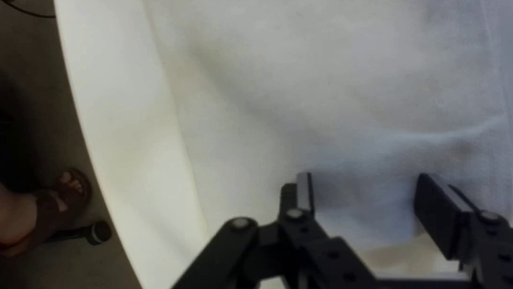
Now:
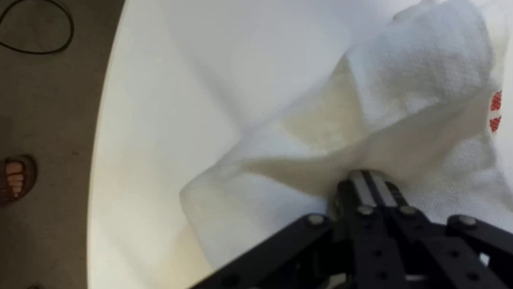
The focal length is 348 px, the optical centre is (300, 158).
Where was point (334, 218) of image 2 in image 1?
moved
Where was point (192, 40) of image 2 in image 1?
out of view
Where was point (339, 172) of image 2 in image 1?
moved
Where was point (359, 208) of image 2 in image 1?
on the gripper
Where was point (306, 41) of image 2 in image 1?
out of view
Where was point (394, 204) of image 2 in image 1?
on the gripper
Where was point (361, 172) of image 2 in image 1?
moved
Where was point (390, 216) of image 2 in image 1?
on the gripper
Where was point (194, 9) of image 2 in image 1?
out of view
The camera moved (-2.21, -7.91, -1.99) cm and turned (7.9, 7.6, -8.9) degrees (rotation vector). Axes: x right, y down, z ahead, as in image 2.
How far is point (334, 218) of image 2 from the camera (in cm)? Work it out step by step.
Same point in image 1: it moved, so can't triangulate
Depth by eye ≈ 16.5 cm
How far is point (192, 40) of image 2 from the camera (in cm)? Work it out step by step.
Same point in image 1: out of view, so can't triangulate
Depth by eye ≈ 18.8 cm
